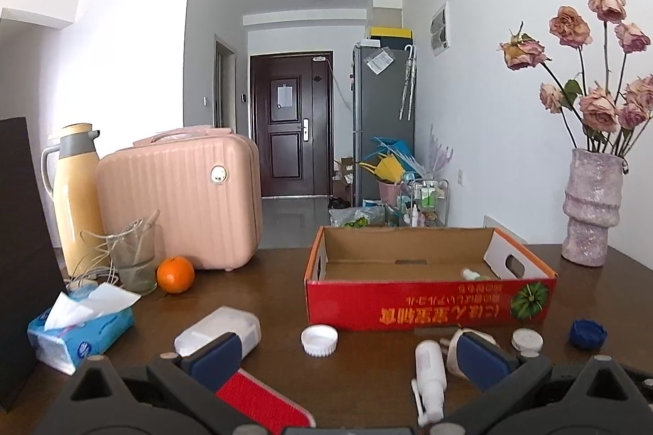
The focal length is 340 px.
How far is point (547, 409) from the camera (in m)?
0.060
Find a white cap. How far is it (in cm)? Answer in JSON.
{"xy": [320, 341], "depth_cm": 36.9}
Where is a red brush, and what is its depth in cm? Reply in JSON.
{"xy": [262, 399], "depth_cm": 26.1}
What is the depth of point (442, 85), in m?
2.105
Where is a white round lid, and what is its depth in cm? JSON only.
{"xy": [527, 341], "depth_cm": 35.9}
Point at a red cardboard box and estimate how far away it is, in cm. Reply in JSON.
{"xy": [425, 308], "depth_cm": 39.5}
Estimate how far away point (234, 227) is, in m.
0.537
